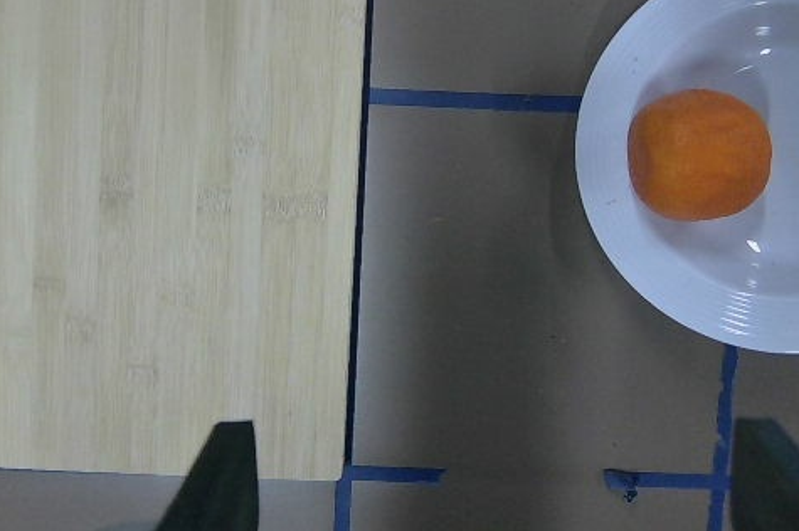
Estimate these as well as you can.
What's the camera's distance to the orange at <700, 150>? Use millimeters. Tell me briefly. The estimated depth of the orange at <700, 150> from the camera is 428 mm.
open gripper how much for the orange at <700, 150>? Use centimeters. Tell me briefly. Side to side, the width of the orange at <700, 150> is about 7.6 cm.
